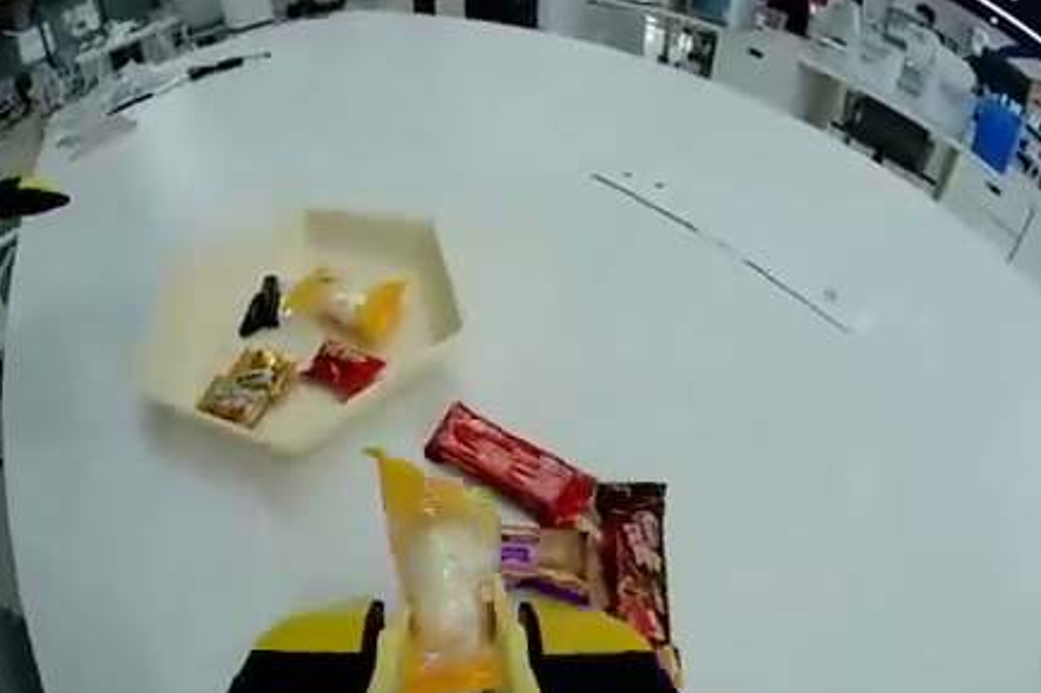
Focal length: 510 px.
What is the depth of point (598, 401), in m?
0.283
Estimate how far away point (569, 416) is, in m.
0.277
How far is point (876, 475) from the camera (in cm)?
23.6
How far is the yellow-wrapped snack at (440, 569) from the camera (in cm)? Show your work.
Actual span ≈ 2.5 cm
Edges: (399, 576), (494, 561)
Apparent span = √((494 - 399)² + (576 - 561)²) = 96 px
Distance from the camera = focal length × actual span / apparent span = 510 × 2.5 / 96 = 13.3 cm
